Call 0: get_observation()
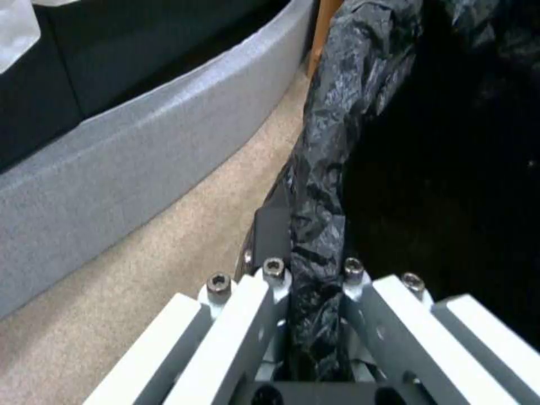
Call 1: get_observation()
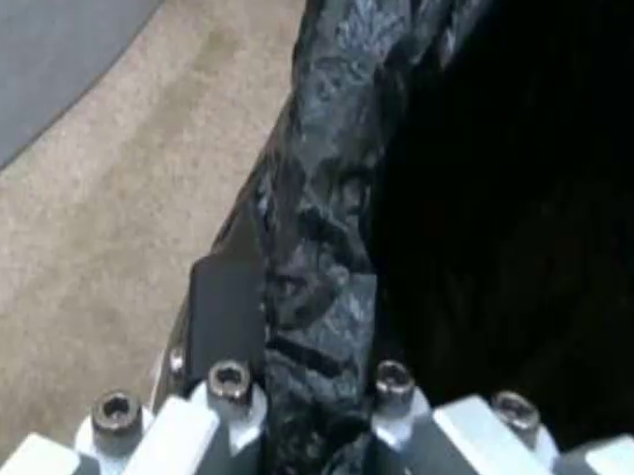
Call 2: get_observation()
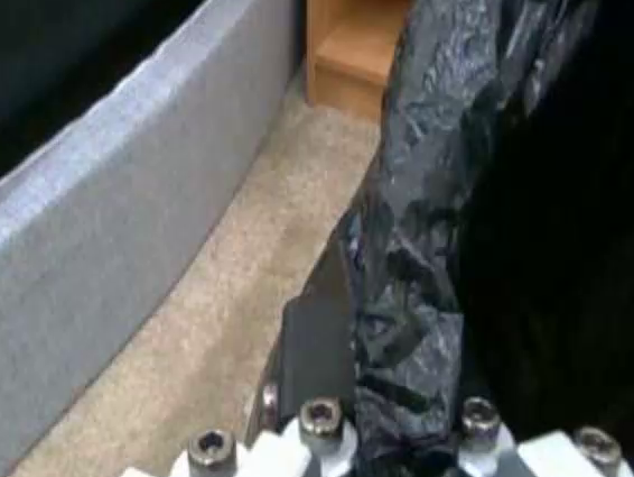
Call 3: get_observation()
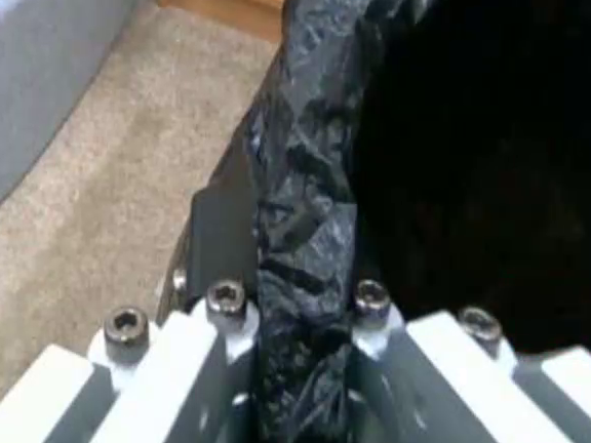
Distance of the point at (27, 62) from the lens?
0.523 m.
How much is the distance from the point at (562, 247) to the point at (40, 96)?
0.551 m.
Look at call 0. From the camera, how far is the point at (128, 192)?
0.476 m.
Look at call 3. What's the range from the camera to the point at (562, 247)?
0.237 m.
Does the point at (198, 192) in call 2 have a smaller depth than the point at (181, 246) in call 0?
No.
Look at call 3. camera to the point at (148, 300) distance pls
0.529 m.
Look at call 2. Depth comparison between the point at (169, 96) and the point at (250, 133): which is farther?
The point at (250, 133).
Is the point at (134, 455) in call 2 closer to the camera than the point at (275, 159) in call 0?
Yes.
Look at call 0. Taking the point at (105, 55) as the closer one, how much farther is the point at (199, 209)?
0.191 m.
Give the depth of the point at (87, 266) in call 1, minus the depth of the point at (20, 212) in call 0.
0.170 m.
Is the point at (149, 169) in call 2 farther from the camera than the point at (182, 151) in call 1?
No.
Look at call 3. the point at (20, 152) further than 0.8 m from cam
No.
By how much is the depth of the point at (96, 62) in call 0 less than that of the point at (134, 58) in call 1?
0.318 m.
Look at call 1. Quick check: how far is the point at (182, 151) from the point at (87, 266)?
0.163 m.
